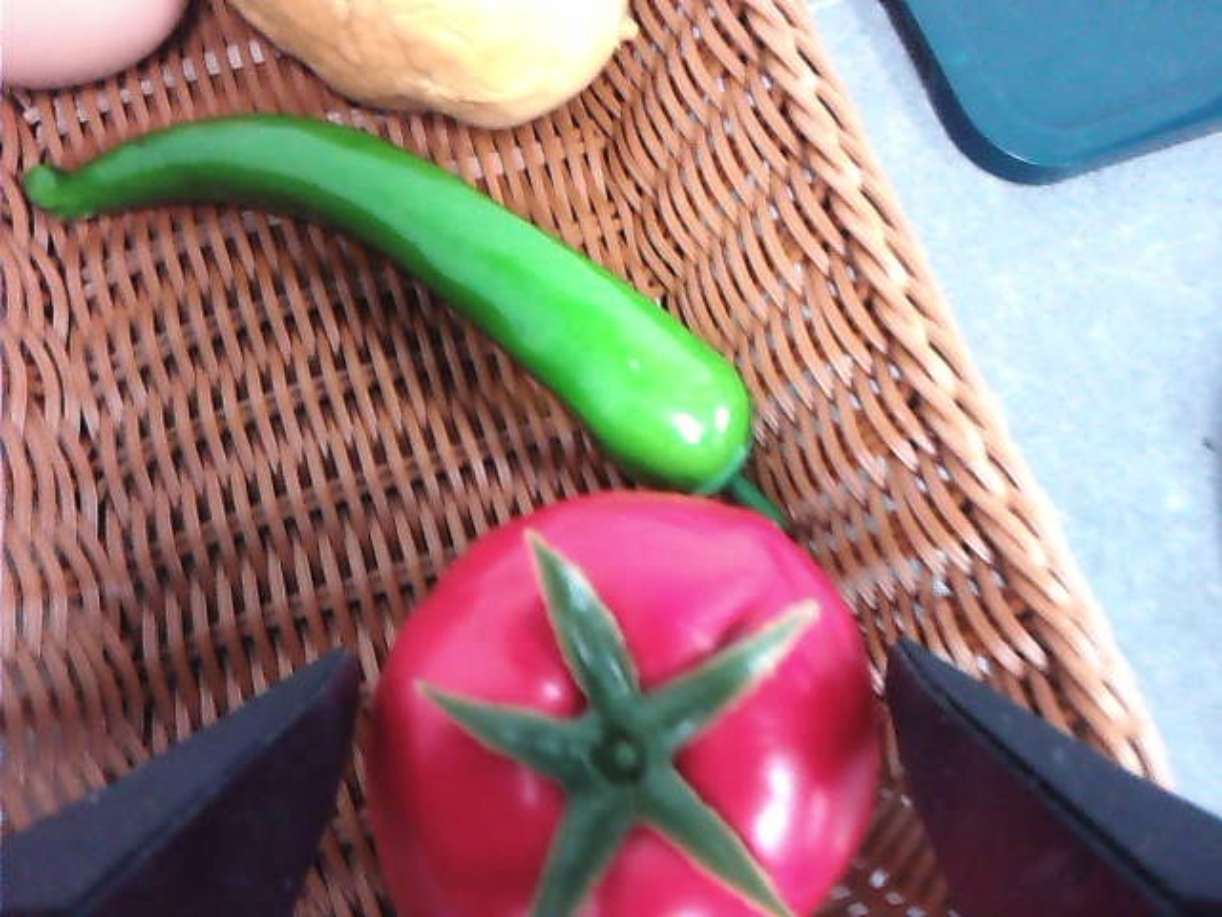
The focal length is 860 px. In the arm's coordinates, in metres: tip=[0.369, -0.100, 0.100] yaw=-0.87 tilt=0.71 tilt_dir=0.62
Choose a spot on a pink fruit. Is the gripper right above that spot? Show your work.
Pink fruit: pixel (79, 29)
Spot straight below the gripper: (632, 667)
Gap right in the picture ≈ -0.113 m
Gap up in the picture ≈ 0.132 m
Picture right, in the arm's axes = (cos(yaw), sin(yaw)) = (cos(-0.87), sin(-0.87)) = (0.645, -0.764)
Picture up, in the arm's axes = (-sin(yaw), cos(yaw)) = (0.764, 0.645)
Move = gap right × picture right + gap up × picture up = -0.113 × (0.645, -0.764) + 0.132 × (0.764, 0.645) = (0.028, 0.171) m
New position = tip + move = (0.369, -0.100) + (0.028, 0.171) = (0.397, 0.071) m
Distance to move = √(0.028² + 0.171²) = 0.173 m
Lined up (within 0.02 m)? 0.173 ≥ 0.02, so no
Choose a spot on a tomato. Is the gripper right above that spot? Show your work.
Tomato: pixel (623, 715)
Spot straight below the gripper: (632, 667)
Gap right in the picture ≈ -0.002 m
Gap up in the picture ≈ -0.007 m
Picture right, in the arm's axes = (cos(yaw), sin(yaw)) = (cos(-0.87), sin(-0.87)) = (0.645, -0.764)
Picture up, in the arm's axes = (-sin(yaw), cos(yaw)) = (0.764, 0.645)
Move = gap right × picture right + gap up × picture up = -0.002 × (0.645, -0.764) + (-0.007) × (0.764, 0.645) = (-0.007, -0.003) m
New position = tip + move = (0.369, -0.100) + (-0.007, -0.003) = (0.362, -0.103) m
Distance to move = √((-0.007)² + (-0.003)²) = 0.008 m
Lined up (within 0.02 m)? 0.008 < 0.02, so yes
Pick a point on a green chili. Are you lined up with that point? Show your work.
Green chili: pixel (438, 266)
Spot straight below the gripper: (632, 667)
Gap right in the picture ≈ -0.037 m
Gap up in the picture ≈ 0.083 m
Picture right, in the arm's axes = (cos(yaw), sin(yaw)) = (cos(-0.87), sin(-0.87)) = (0.645, -0.764)
Picture up, in the arm's axes = (-sin(yaw), cos(yaw)) = (0.764, 0.645)
Move = gap right × picture right + gap up × picture up = -0.037 × (0.645, -0.764) + 0.083 × (0.764, 0.645) = (0.040, 0.082) m
New position = tip + move = (0.369, -0.100) + (0.040, 0.082) = (0.409, -0.018) m
Distance to move = √(0.040² + 0.082²) = 0.091 m
Lined up (within 0.02 m)? 0.091 ≥ 0.02, so no
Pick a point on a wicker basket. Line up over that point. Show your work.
Wicker basket: pixel (231, 478)
Spot straight below the gripper: (632, 667)
Gap right in the picture ≈ -0.081 m
Gap up in the picture ≈ 0.046 m
Picture right, in the arm's axes = (cos(yaw), sin(yaw)) = (cos(-0.87), sin(-0.87)) = (0.645, -0.764)
Picture up, in the arm's axes = (-sin(yaw), cos(yaw)) = (0.764, 0.645)
Move = gap right × picture right + gap up × picture up = -0.081 × (0.645, -0.764) + 0.046 × (0.764, 0.645) = (-0.017, 0.092) m
New position = tip + move = (0.369, -0.100) + (-0.017, 0.092) = (0.352, -0.008) m
Distance to move = √((-0.017)² + 0.092²) = 0.094 m
Already lined up (within 0.02 m)? 0.094 ≥ 0.02, so no
